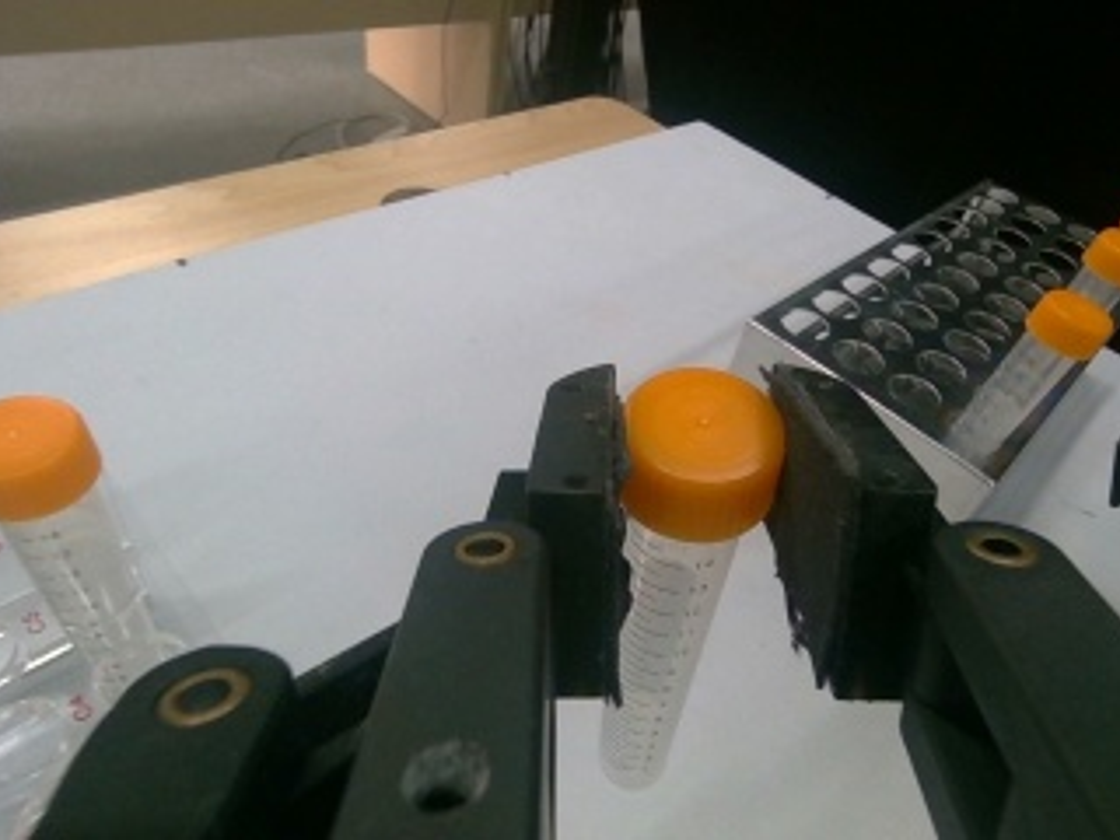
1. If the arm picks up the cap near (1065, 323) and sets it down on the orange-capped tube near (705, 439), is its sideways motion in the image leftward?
yes
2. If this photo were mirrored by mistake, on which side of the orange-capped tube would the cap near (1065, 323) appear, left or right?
left
